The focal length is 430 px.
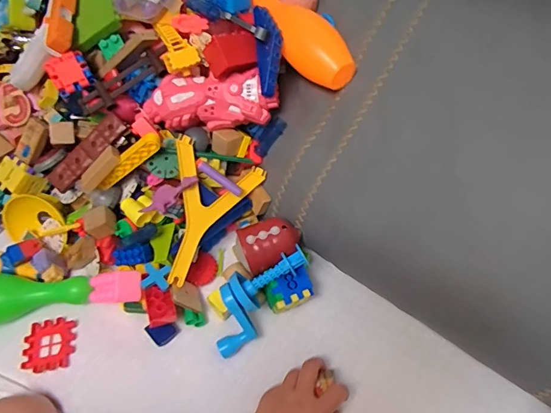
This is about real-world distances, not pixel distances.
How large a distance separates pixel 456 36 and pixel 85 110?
1.520ft

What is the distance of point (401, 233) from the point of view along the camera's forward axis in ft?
1.605

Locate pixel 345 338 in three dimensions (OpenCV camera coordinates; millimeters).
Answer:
(88, 166, 541)

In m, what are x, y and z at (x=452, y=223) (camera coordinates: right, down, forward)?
(0.191, 0.019, 0.469)

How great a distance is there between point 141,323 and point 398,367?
321mm

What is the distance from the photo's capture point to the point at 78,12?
57.6 cm

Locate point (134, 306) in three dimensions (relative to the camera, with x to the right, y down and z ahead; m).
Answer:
(-0.179, 0.127, 0.544)

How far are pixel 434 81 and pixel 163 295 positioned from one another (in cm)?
40.0

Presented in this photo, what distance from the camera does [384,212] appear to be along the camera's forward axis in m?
0.496

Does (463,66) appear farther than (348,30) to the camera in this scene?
No

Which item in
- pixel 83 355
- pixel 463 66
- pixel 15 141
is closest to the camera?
pixel 463 66

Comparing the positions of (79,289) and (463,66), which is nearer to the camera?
(463,66)

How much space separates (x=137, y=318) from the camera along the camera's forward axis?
1.775 feet

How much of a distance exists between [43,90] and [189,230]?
294 millimetres

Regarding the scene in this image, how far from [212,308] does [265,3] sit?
1.315 feet

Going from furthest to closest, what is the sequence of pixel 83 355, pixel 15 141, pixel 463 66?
1. pixel 15 141
2. pixel 83 355
3. pixel 463 66

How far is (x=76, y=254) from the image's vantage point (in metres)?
0.569

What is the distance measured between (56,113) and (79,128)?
5.3 cm

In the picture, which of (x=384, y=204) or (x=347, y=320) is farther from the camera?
(x=347, y=320)

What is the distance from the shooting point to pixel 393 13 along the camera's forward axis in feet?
1.705

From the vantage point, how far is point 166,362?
1.722ft

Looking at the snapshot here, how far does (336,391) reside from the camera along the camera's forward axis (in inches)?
18.73

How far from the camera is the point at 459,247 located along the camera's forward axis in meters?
0.467
